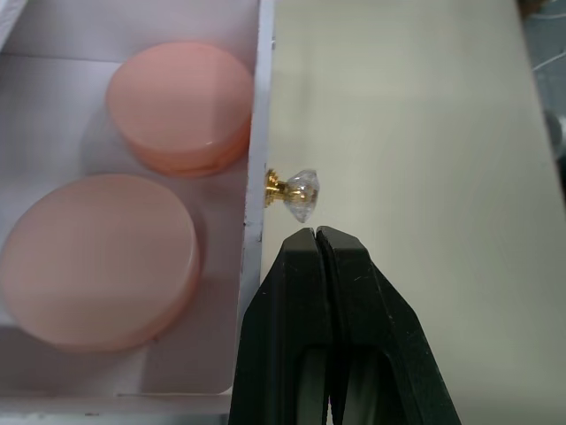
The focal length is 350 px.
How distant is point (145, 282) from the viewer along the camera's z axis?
99mm

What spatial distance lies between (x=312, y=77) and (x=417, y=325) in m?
0.216

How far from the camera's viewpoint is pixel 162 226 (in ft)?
0.343

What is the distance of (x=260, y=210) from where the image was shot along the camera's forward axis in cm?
8.3

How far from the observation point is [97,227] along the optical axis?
0.101 metres

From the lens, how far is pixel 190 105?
12.7 cm

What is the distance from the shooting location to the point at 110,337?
92 millimetres

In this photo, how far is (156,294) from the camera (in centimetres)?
9.8

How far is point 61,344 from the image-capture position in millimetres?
87

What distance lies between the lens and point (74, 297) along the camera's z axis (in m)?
0.096

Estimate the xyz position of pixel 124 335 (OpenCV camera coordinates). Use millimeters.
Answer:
(-43, 34, 93)

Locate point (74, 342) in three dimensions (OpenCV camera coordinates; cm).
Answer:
(-5.4, 3.4, 9.0)

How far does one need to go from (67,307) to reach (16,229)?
0.092 ft

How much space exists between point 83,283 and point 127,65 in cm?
8.0

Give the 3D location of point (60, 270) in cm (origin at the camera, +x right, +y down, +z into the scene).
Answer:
(-6.3, 1.7, 9.7)

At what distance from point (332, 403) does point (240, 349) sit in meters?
0.021

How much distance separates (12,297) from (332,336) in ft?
0.285
